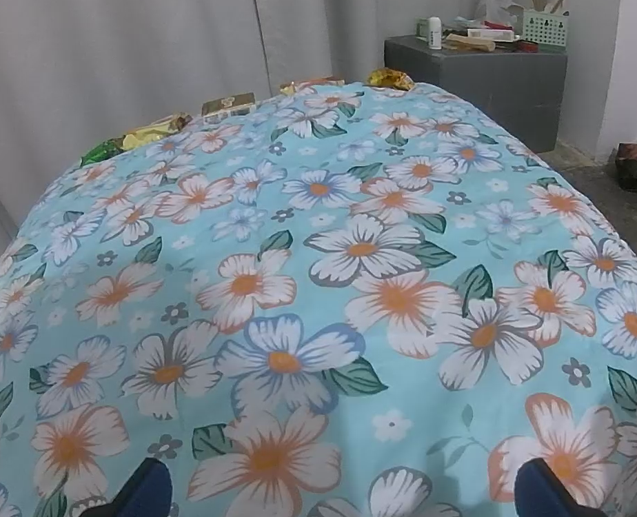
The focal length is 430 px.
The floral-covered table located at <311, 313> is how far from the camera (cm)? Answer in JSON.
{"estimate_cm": 23.5}

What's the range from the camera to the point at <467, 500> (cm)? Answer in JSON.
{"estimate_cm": 14.6}

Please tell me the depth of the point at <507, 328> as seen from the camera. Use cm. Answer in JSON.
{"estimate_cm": 20.8}

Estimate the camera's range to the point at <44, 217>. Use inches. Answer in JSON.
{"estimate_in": 16.7}

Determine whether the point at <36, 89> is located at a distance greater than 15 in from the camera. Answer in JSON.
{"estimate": true}

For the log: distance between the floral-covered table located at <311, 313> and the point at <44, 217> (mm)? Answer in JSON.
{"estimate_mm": 378}

